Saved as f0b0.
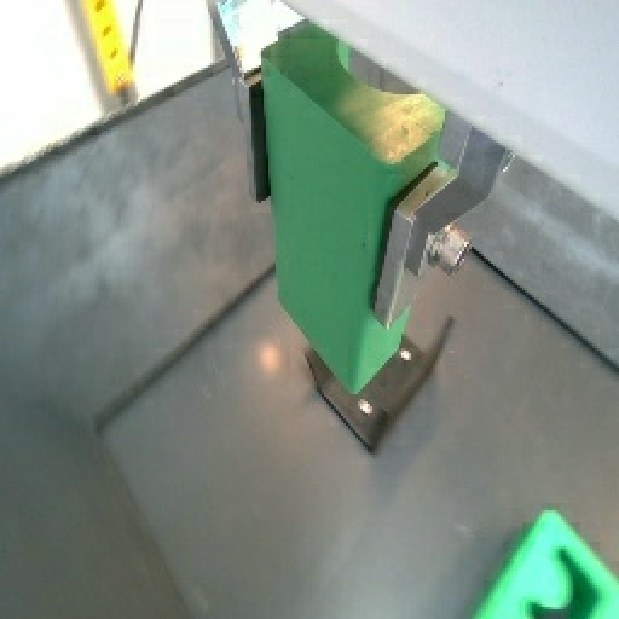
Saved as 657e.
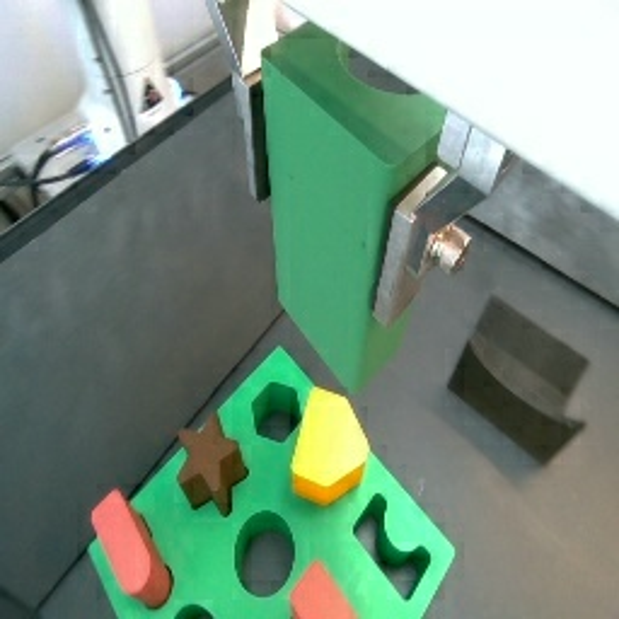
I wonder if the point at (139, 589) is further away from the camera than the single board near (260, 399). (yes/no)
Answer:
No
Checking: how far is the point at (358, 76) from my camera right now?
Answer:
Roughly 22.6in
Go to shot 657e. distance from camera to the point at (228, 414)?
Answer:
Roughly 15.3in
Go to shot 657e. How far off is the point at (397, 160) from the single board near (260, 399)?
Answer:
Roughly 12.7in
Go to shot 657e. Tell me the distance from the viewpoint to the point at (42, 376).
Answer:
Roughly 13.8in
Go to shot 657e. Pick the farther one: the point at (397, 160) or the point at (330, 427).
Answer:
The point at (330, 427)
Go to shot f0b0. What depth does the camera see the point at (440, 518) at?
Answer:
Roughly 14.8in
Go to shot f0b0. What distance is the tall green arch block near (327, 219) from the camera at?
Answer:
Roughly 5.4in
